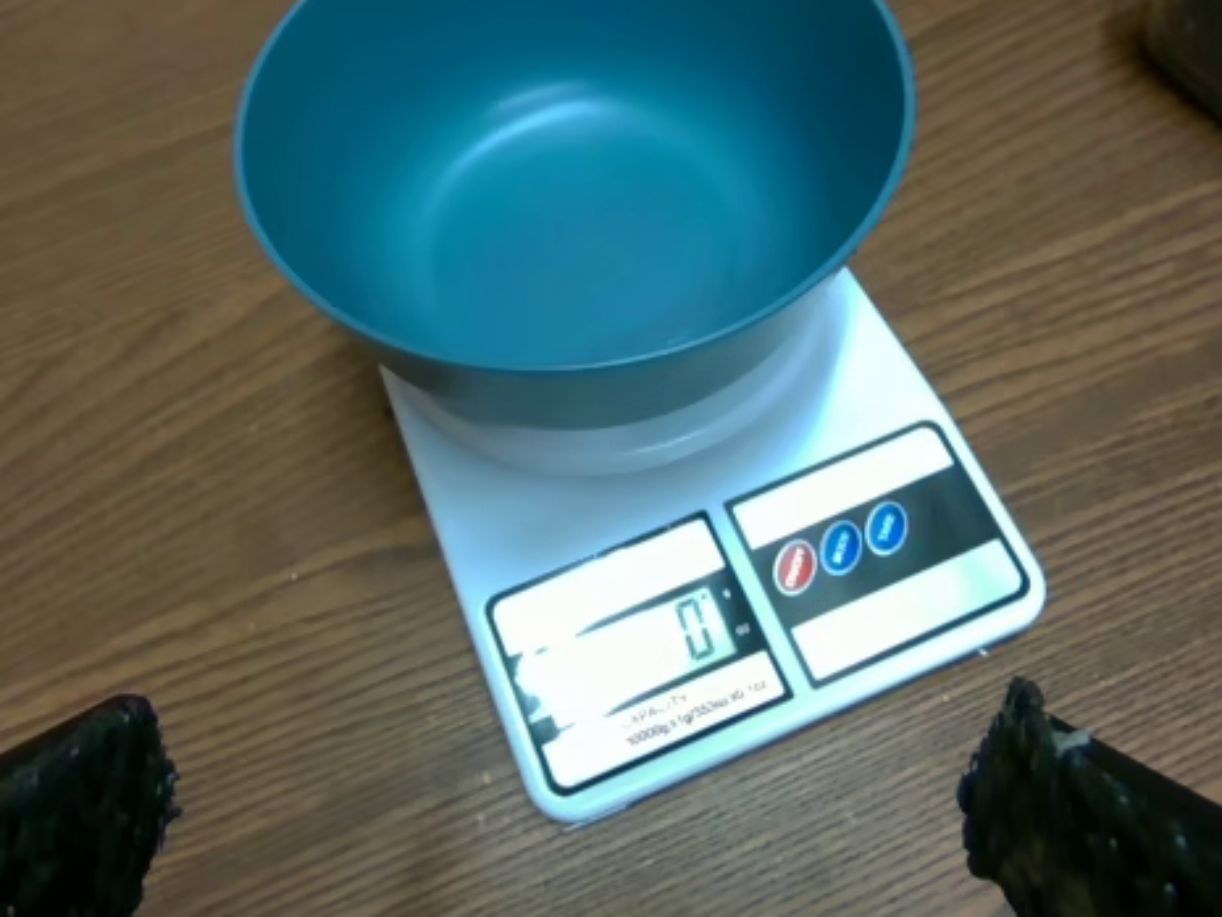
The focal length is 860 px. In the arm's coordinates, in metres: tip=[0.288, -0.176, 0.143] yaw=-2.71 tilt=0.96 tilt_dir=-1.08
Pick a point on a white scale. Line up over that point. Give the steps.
White scale: pixel (731, 560)
Going straight down, the gripper lands at: (624, 842)
Error right in the image ≈ 0.031 m
Error up in the image ≈ 0.070 m
Image right, in the arm's axes = (cos(yaw), sin(yaw)) = (cos(-2.71), sin(-2.71)) = (-0.908, -0.418)
Image up, in the arm's axes = (-sin(yaw), cos(yaw)) = (0.418, -0.908)
Move = error right · image right + error up · image up = 0.031 · (-0.908, -0.418) + 0.070 · (0.418, -0.908) = (0.001, -0.077) m
Goal = tip + move = (0.288, -0.176) + (0.001, -0.077) = (0.289, -0.253) m
Length of the move = √(0.001² + (-0.077)²) = 0.077 m
Lined up before moving (within 0.02 m)? 0.077 ≥ 0.02, so no
